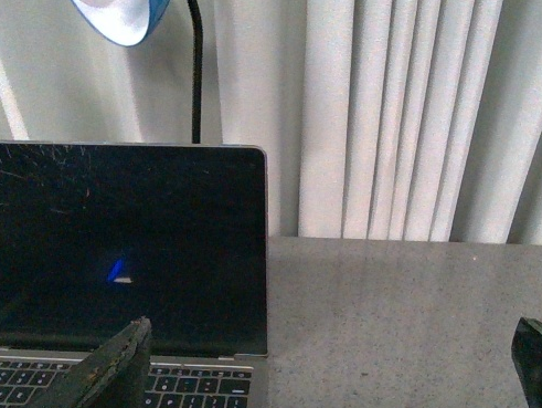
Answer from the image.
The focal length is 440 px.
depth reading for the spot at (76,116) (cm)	61.0
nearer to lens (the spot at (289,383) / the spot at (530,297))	spot at (289,383)
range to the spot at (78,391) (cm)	7.2
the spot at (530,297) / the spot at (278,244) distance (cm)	32.3
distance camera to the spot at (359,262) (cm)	57.1
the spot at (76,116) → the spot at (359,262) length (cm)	42.6
